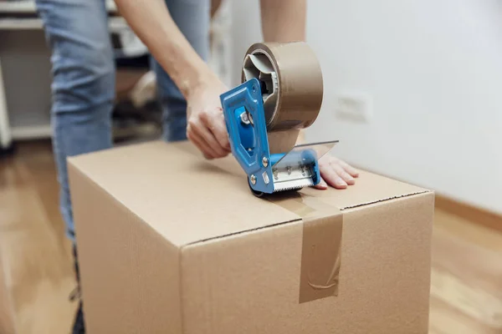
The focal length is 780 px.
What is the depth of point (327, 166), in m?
1.061
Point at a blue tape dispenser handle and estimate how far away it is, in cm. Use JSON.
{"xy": [248, 133], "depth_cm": 101.8}
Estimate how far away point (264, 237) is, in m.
0.895
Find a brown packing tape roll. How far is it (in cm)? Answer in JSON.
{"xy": [285, 88], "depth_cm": 92.9}
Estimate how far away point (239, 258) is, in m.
0.884
